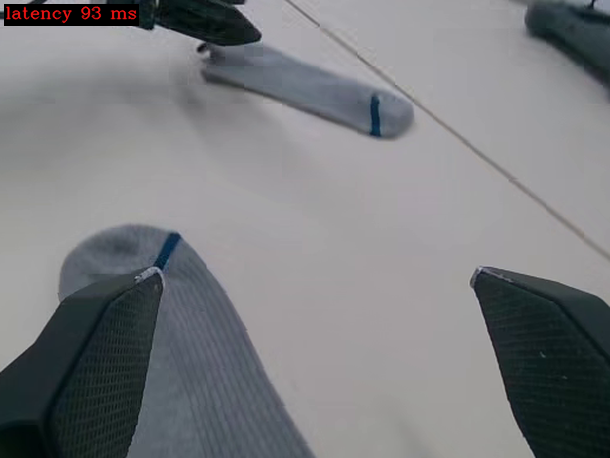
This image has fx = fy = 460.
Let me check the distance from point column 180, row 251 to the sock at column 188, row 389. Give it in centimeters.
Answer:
8.5 cm
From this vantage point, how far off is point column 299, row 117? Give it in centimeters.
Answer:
39.2 cm
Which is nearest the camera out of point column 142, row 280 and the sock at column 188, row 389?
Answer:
Point column 142, row 280
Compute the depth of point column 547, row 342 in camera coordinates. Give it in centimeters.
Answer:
7.7 cm
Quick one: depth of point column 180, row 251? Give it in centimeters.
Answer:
25.3 cm
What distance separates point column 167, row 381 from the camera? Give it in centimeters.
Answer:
19.3 cm
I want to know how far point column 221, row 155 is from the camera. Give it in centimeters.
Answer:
34.1 cm
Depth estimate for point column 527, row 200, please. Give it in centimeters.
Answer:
34.0 cm
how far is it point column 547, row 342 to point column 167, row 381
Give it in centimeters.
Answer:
15.9 cm
